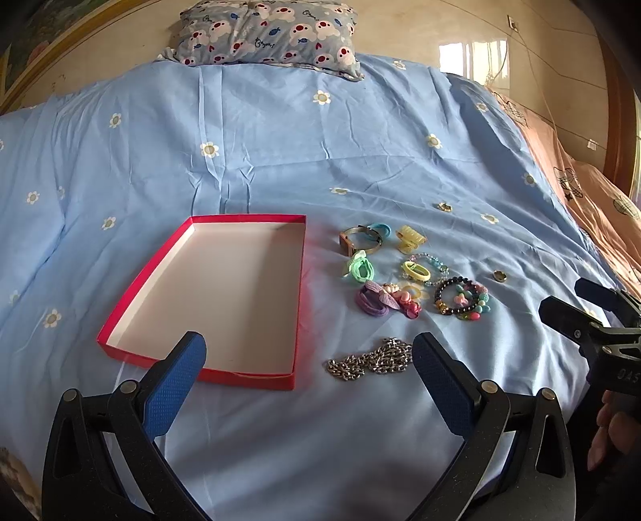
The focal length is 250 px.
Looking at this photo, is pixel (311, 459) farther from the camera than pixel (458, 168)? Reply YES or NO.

NO

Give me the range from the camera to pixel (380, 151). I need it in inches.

approximately 22.1 inches

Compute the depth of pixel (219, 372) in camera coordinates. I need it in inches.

approximately 6.8 inches

